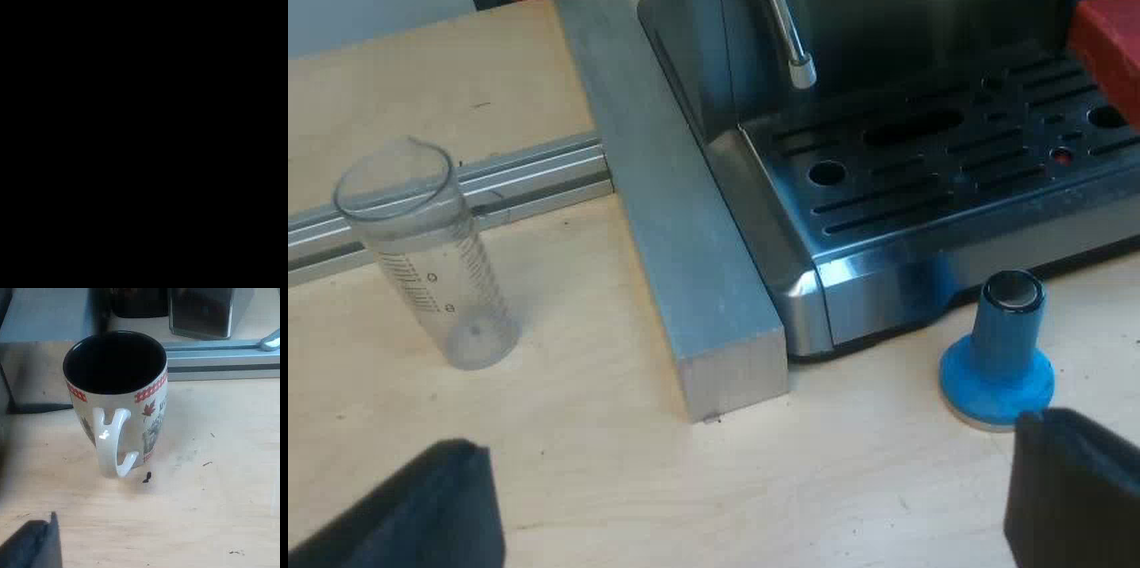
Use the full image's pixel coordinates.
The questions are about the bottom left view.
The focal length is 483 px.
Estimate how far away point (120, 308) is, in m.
0.584
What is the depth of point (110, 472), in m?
0.375
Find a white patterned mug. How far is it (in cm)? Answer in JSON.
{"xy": [116, 401], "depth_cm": 35.6}
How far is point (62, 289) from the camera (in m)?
0.493
